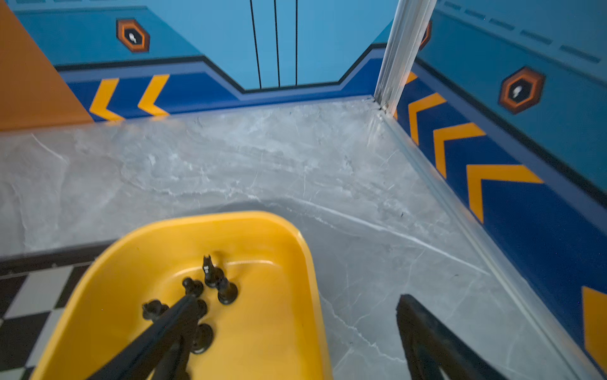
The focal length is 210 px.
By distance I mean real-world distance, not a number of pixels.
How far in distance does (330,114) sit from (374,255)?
0.258 m

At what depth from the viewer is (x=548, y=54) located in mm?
217

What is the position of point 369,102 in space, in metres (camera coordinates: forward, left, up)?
(0.430, -0.148, 0.154)

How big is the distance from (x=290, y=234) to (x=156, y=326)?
4.24 inches

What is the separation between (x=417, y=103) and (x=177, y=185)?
0.431 meters

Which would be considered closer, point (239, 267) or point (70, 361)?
point (70, 361)

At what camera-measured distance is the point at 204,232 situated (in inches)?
7.35

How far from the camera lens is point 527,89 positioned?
0.237 meters

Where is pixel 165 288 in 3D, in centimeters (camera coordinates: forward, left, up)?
(20.1, 12.3, -9.2)

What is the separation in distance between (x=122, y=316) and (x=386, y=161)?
0.338 metres

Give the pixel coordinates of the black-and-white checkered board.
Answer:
(32, 296)

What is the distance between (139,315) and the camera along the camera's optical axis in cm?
18.3

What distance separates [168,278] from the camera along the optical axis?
0.669 ft

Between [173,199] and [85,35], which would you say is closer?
[173,199]

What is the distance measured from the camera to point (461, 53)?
30.5 centimetres

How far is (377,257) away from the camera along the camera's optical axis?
22.7cm

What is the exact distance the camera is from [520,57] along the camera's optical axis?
0.239 metres

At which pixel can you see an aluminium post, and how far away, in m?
[403, 49], 0.392 m

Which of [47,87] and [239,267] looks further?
[47,87]

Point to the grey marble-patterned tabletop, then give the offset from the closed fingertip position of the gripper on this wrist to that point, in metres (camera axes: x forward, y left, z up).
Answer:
[263,157], offset (0.229, 0.049, 0.088)
